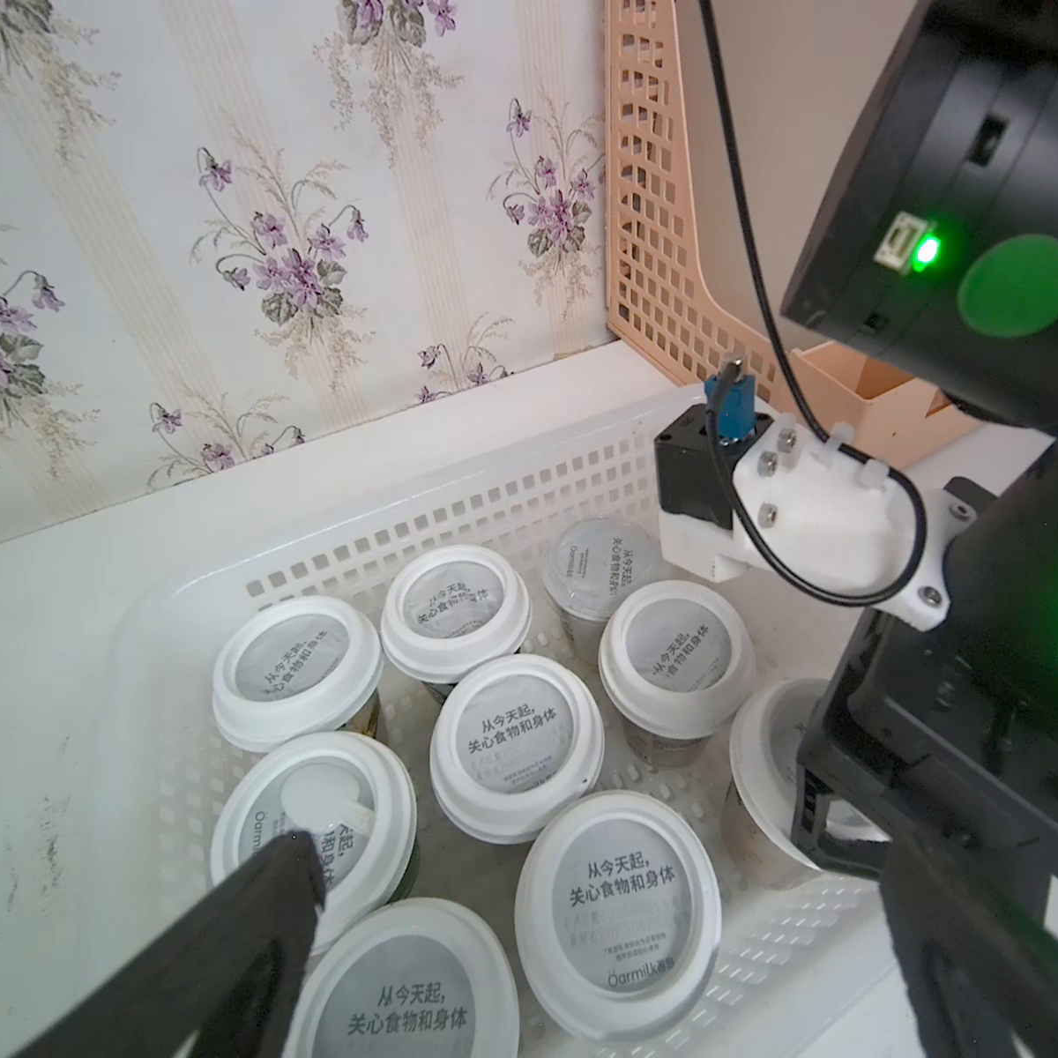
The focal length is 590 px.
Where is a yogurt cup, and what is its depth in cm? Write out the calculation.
Location: (519, 733)
Endpoints: (458, 684), (564, 806)
Apparent span = √((564 - 458)² + (806 - 684)²) = 162 px
Physical span ≈ 6.4 cm
Depth = focal length × physical span / apparent span = 590 × 6.4 / 162 = 23.3 cm
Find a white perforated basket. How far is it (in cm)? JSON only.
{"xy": [601, 482], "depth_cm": 35.5}
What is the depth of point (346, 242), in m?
0.48
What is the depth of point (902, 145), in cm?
10.1
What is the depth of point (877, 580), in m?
0.16
